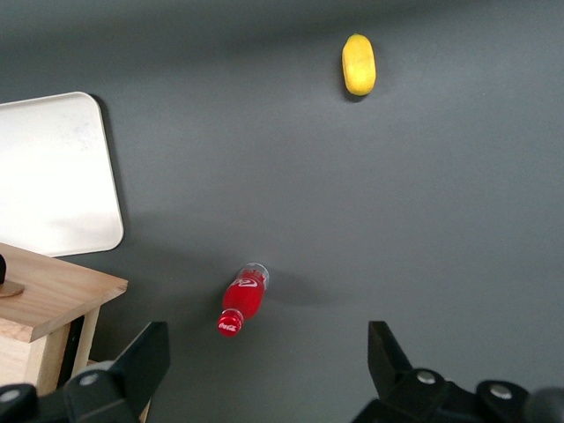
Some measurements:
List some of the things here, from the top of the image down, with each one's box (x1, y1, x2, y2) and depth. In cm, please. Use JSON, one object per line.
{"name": "yellow mango", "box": [342, 34, 376, 96], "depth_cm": 50.8}
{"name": "white tray", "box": [0, 93, 123, 256], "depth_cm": 59.0}
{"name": "wooden box", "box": [0, 243, 127, 395], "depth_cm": 29.0}
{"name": "red Coca-Cola bottle", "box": [218, 263, 269, 337], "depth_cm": 46.7}

